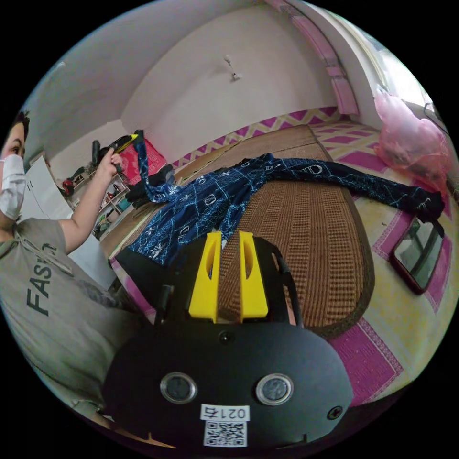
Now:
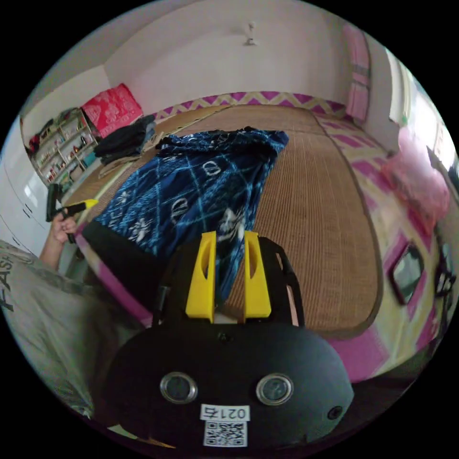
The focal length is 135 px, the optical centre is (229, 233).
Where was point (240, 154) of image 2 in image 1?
[233, 184]
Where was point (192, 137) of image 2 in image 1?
[202, 178]
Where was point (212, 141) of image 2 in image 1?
[215, 178]
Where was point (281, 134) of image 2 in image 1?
[267, 156]
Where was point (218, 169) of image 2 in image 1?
[214, 199]
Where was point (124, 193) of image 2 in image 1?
[150, 228]
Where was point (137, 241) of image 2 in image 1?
[153, 257]
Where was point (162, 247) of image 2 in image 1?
[167, 259]
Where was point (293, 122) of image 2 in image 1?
[288, 141]
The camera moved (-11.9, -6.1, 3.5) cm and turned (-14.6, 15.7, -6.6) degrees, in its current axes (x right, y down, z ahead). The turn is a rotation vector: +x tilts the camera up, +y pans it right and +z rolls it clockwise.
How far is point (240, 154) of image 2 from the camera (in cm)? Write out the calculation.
Same point in image 1: (233, 184)
Lens distortion: too large to triangulate
Depth ≈ 38.8 cm
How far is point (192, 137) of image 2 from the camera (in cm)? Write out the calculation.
Same point in image 1: (202, 178)
Lens distortion: too large to triangulate
Depth ≈ 55.4 cm
